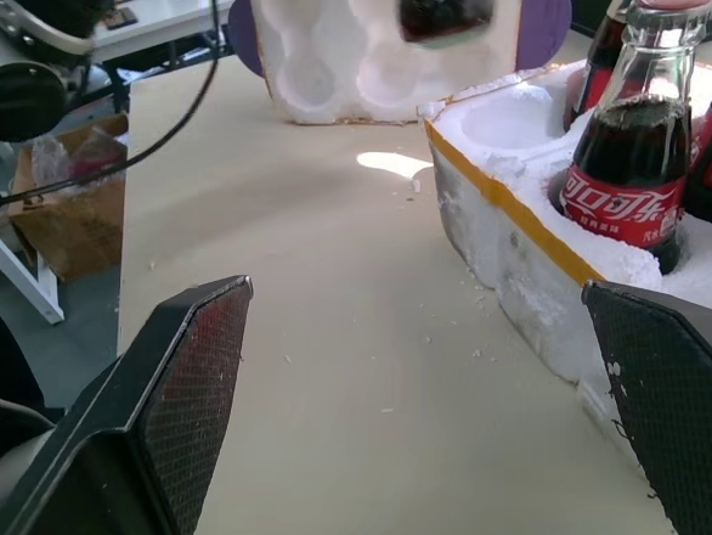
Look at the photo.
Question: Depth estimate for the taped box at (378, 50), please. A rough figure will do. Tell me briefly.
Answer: About 465 millimeters from the camera.

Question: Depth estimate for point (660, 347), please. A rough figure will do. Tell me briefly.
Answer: About 76 millimeters from the camera.

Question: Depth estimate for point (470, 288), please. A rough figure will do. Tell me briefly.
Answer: About 339 millimeters from the camera.

